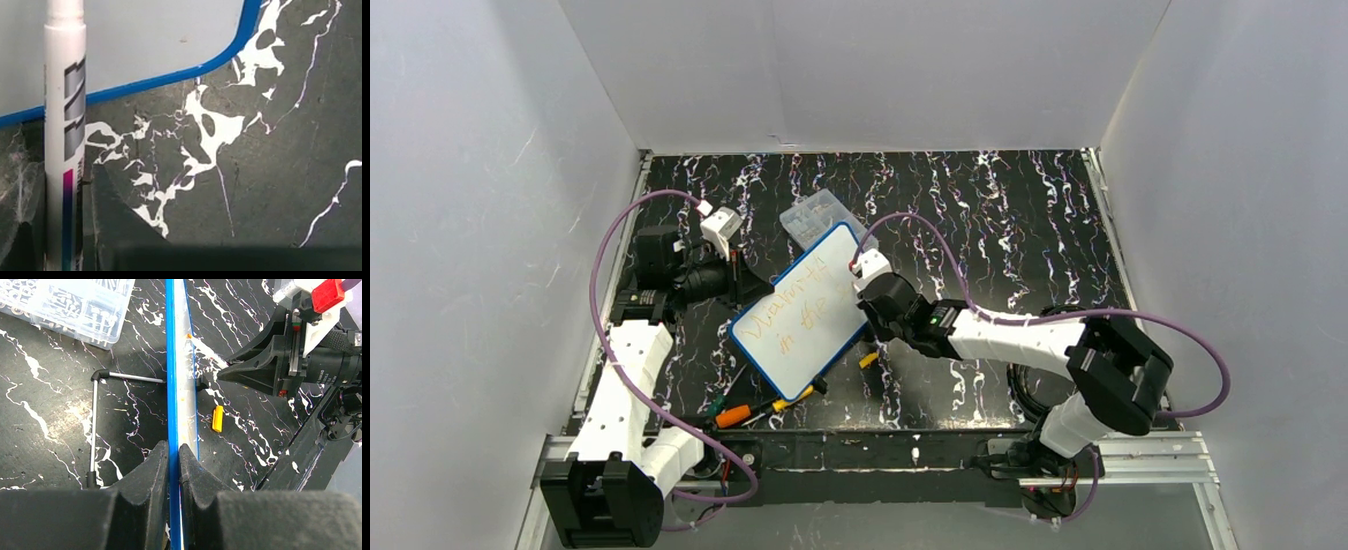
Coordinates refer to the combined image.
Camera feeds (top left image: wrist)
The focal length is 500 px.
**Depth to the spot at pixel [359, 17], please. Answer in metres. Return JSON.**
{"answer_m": 0.224}

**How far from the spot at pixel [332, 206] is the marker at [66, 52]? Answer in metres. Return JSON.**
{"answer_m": 0.158}

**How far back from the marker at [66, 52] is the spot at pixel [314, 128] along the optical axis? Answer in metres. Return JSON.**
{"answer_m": 0.115}

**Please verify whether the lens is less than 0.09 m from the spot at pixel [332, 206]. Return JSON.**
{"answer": false}

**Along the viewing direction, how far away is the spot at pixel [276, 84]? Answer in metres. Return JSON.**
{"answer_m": 0.219}

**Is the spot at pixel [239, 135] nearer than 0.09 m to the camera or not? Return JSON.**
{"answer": false}

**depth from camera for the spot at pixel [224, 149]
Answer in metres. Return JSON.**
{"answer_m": 0.217}

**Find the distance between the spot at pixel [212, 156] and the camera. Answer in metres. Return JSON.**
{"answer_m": 0.216}

